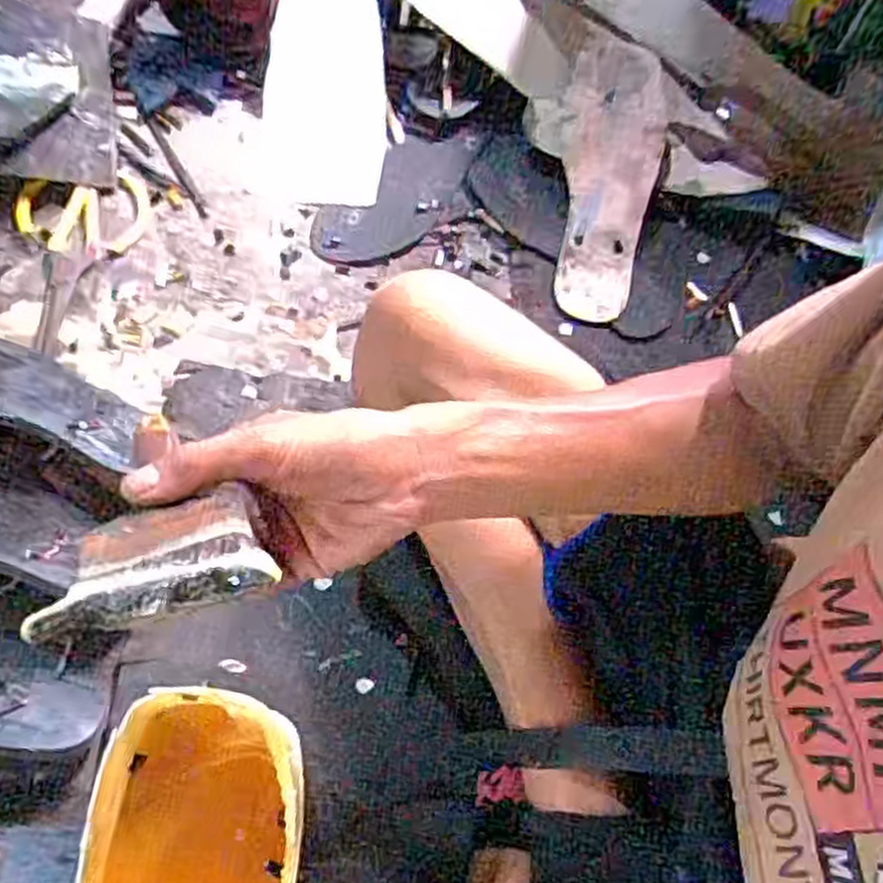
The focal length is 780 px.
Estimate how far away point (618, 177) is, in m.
0.707
